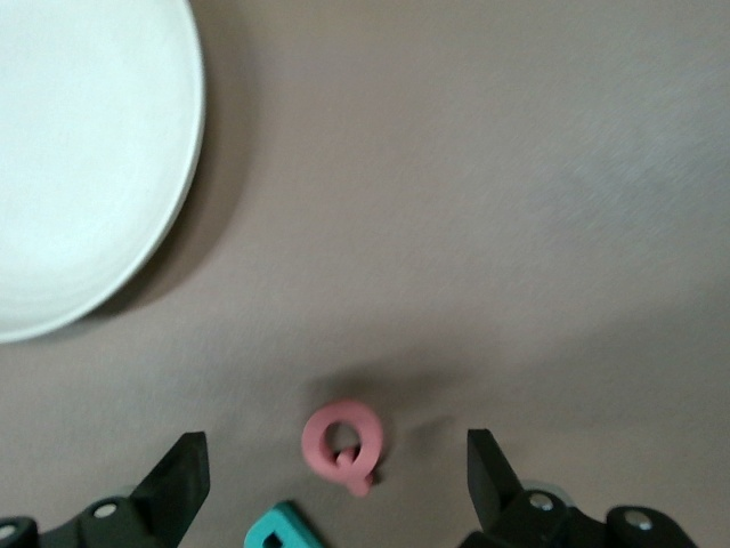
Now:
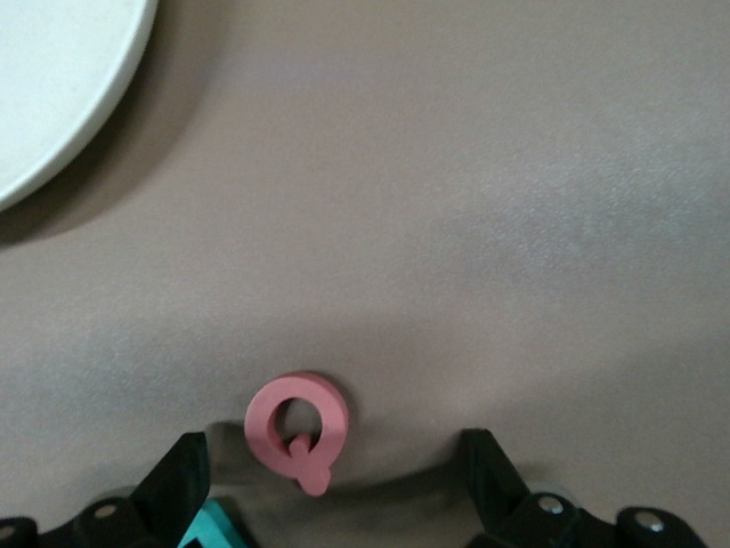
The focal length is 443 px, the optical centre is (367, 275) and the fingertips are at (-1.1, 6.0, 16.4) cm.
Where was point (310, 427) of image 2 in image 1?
[354, 443]
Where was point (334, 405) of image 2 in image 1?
[371, 423]
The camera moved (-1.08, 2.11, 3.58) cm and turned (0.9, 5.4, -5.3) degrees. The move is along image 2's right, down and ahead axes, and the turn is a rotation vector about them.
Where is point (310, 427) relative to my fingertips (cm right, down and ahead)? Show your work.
Same point in image 1: (354, 443)
Lens distortion: small
Without the rotation = (354, 443) rotated by (-0.9, -5.4, 5.3) degrees = (296, 449)
Shift in y = 449 − 427 = 22 px
Pixels from centre = 449 − 275 = 174 px
Depth = (focal length × move down − pixels from centre × move ahead) ÷ shift = (443 × 2.11 − 174 × 3.58) ÷ 22 = (934.73 − 622.92) ÷ 22 = 311.81 ÷ 22 = 14.2 cm
Right of the camera = (x − centre x) × depth ÷ focal length = (310 − 367) × 14.2 ÷ 443 = -1.8 cm
Down from the camera = (y − centre y) × depth ÷ focal length = (427 − 275) × 14.2 ÷ 443 = 4.9 cm
From the fingertips = (right, down, depth) − fingertips = (-1.8, 4.9, 14.2) − (-1.1, 6.0, 16.4) = (-0.7, -1.1, -2.2) cm
Between the fingers? maybe
